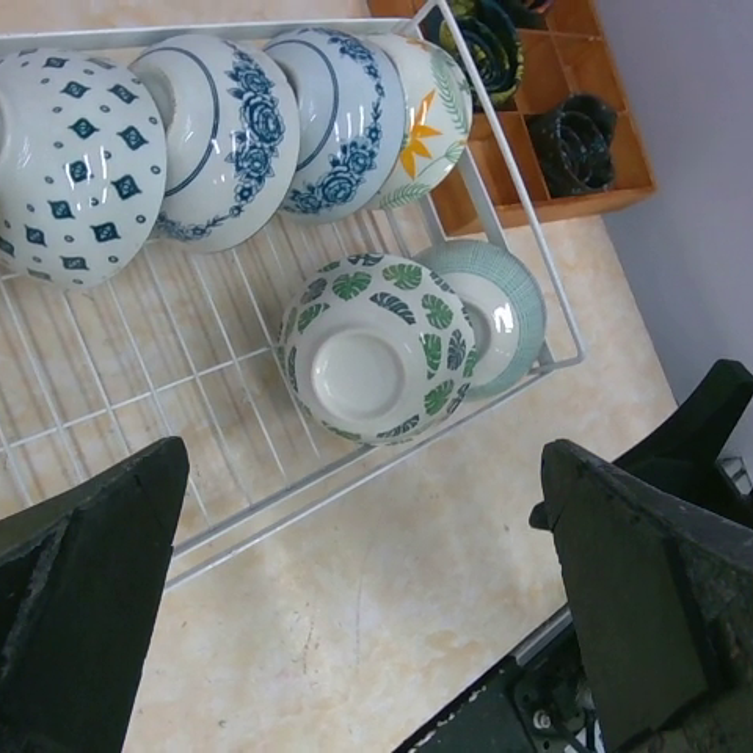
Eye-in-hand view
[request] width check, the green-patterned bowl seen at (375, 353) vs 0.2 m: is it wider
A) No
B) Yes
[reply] A) No
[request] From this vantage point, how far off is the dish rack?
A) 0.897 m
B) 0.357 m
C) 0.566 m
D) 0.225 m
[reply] B) 0.357 m
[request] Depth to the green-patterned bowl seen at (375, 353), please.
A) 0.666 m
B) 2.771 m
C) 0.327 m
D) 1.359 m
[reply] C) 0.327 m
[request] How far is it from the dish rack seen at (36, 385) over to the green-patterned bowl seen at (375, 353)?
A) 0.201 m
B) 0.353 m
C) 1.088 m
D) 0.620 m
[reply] A) 0.201 m
